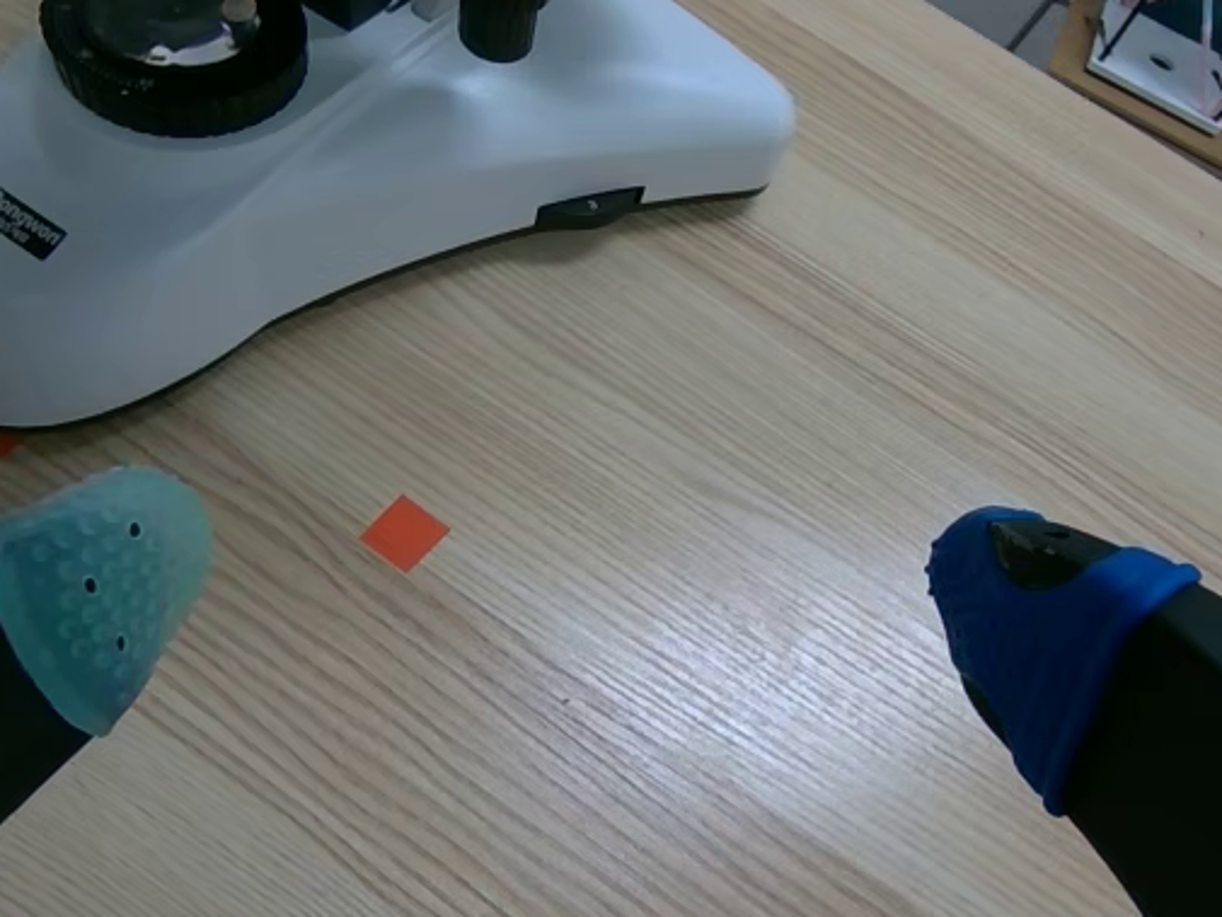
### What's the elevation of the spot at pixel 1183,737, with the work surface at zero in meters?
0.201 metres

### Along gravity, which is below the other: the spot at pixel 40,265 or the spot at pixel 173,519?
the spot at pixel 40,265

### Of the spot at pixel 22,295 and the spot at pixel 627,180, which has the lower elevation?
the spot at pixel 627,180

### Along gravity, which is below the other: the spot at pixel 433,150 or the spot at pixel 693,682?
the spot at pixel 693,682

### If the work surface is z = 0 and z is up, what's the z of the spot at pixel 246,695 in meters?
0.000 metres

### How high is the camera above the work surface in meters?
0.268 metres

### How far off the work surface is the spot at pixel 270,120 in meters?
0.074 metres

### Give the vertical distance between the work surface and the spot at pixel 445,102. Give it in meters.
0.063 metres

